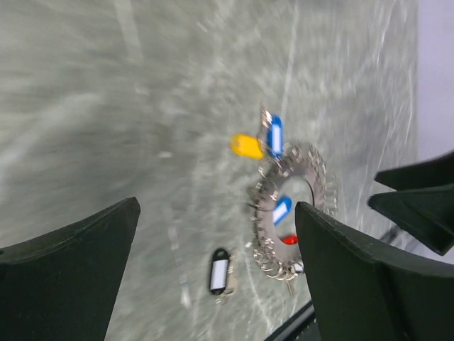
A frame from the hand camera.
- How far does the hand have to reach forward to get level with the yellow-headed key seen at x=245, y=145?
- 5.0in.
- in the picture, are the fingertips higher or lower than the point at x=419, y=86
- Lower.
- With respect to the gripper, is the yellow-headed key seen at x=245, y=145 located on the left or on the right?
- Right.
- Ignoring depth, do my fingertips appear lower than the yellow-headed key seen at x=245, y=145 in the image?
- Yes.
